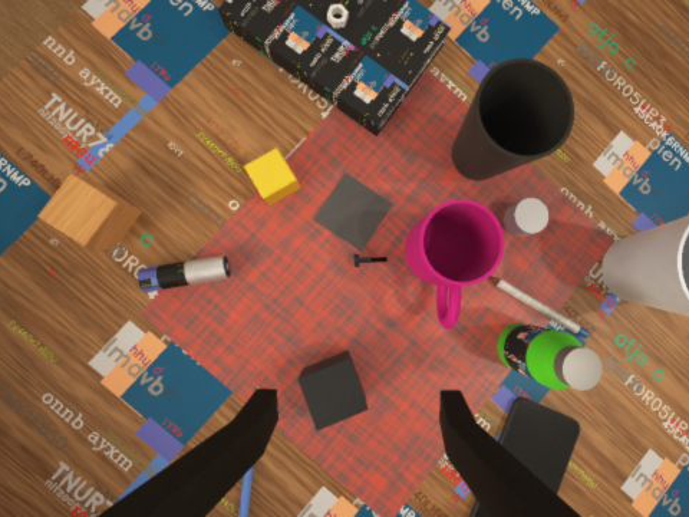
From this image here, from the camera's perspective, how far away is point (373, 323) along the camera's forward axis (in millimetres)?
389

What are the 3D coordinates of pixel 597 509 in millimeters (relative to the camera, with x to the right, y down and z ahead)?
(244, 241, 379)

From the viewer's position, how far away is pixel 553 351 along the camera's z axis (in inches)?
11.83

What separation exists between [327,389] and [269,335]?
0.080 m

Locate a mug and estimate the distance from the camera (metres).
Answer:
(454, 252), 0.389 metres

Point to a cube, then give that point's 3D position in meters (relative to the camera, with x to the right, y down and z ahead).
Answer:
[332,389], at (-0.009, 0.106, 0.342)

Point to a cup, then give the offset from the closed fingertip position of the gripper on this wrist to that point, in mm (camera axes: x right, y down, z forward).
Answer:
(513, 119), offset (145, -176, 208)

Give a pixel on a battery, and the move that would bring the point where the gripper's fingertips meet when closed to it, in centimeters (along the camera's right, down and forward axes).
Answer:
[184,273], offset (-13.9, -4.0, 22.0)

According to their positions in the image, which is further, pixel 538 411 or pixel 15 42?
pixel 15 42

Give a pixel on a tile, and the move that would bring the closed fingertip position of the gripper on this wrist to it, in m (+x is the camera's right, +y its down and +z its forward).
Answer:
(353, 211), offset (0.004, -0.096, 0.242)

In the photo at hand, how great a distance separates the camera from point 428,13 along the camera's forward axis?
1.245 ft

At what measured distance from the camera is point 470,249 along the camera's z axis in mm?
389

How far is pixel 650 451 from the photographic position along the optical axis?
38.2 cm

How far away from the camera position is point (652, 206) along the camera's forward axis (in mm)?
396

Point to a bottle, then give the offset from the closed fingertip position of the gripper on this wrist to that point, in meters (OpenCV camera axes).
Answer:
(549, 356), offset (0.149, 0.022, 0.151)

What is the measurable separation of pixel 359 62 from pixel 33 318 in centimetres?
35.9

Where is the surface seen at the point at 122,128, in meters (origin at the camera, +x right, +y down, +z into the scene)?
(-0.197, -0.116, 0.399)

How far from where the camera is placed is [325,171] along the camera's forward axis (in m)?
0.397

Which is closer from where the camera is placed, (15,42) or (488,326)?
(488,326)

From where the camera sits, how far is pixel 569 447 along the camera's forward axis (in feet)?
1.229

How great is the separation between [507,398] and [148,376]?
326 mm

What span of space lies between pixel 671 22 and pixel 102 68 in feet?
1.853
